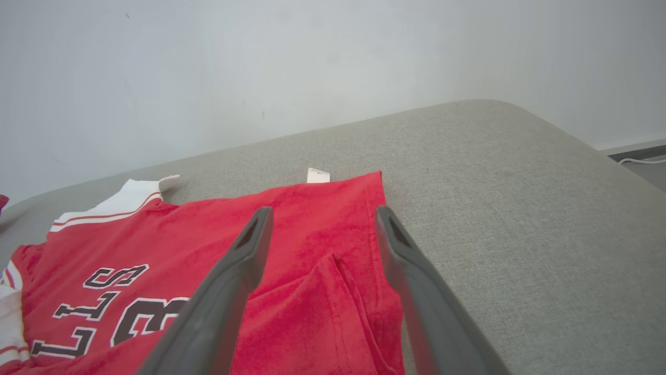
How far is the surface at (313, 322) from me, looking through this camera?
About 15.5 centimetres
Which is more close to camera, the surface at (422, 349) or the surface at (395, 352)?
The surface at (422, 349)
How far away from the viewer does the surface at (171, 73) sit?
About 49.9 centimetres
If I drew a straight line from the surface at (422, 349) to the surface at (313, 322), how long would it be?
About 10.5 centimetres
